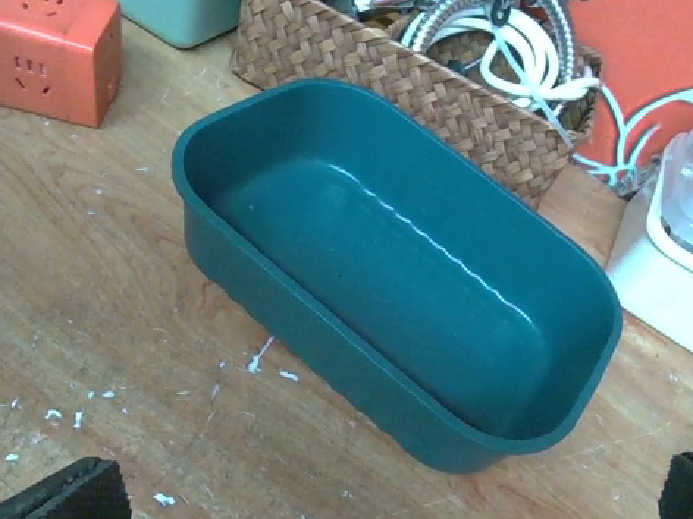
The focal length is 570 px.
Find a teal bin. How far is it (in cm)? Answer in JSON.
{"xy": [394, 274], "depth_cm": 36.5}
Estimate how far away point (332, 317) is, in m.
0.252
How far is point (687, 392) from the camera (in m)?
0.399
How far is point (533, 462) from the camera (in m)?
0.321
